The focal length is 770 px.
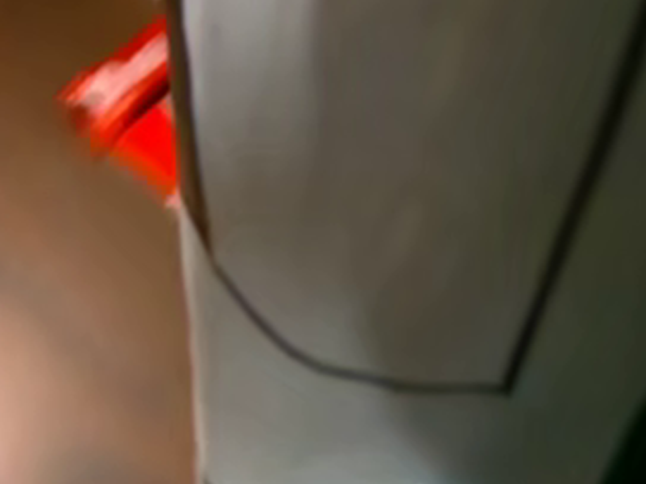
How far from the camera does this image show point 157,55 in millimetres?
365

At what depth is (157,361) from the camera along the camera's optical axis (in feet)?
1.142

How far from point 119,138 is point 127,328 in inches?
3.39

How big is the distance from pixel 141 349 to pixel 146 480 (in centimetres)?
5.6

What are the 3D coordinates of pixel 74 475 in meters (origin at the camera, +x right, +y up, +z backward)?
(-0.105, -0.100, -0.336)

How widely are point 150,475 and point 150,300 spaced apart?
77 millimetres

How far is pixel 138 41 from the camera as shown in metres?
0.374

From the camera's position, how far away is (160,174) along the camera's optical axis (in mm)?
359

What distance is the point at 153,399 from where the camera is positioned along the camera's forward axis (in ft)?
1.131

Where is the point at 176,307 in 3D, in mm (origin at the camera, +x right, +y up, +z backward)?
(-65, -30, -354)

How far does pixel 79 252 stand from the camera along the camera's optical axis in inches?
14.00

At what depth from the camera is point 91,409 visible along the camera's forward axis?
0.342 meters

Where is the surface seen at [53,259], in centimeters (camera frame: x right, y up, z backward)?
(-11.9, -0.8, -35.4)

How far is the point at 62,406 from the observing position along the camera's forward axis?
34.1 cm

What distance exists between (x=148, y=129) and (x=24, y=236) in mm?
72

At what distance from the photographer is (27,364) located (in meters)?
0.344
